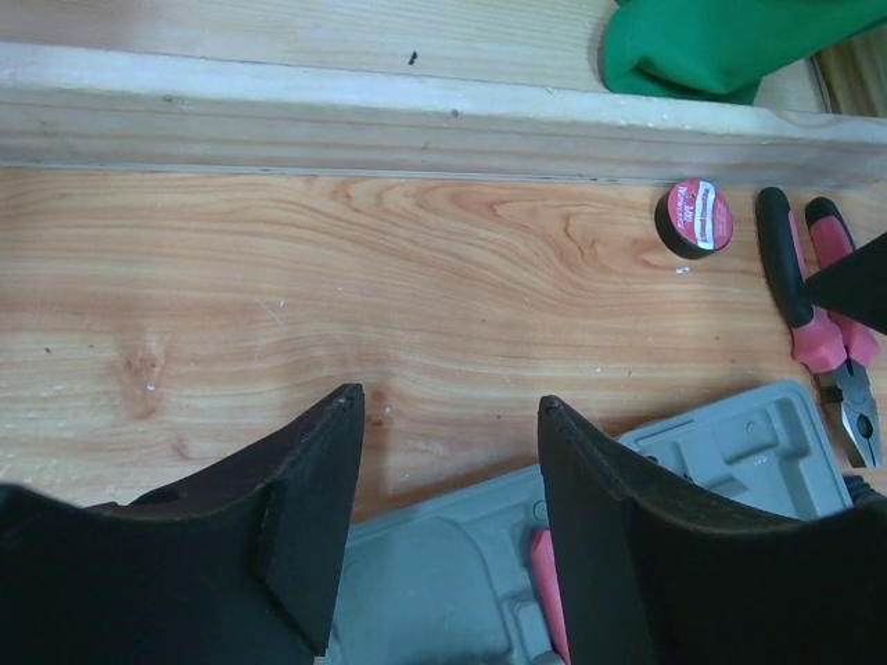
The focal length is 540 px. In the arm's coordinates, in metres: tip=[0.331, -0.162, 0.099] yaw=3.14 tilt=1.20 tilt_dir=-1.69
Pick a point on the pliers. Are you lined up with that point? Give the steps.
Pliers: at (836, 347)
Spot straight below the gripper: (392, 439)
Gap right in the picture: about 0.231 m
Gap up in the picture: about 0.059 m
Picture right, in the arm's axes = (cos(yaw), sin(yaw)) = (cos(3.14), sin(3.14)) = (-1.000, 0.002)
Picture up, in the arm's axes = (-sin(yaw), cos(yaw)) = (-0.002, -1.000)
Move = gap right * picture right + gap up * picture up = 0.231 * (-1.000, 0.002) + 0.059 * (-0.002, -1.000) = (-0.231, -0.059) m
New position = tip + move = (0.331, -0.162) + (-0.231, -0.059) = (0.100, -0.221) m
Length of the move = sqrt((-0.231)^2 + (-0.059)^2) = 0.238 m
Lined up (within 0.02 m)? 0.238 >= 0.02, so no
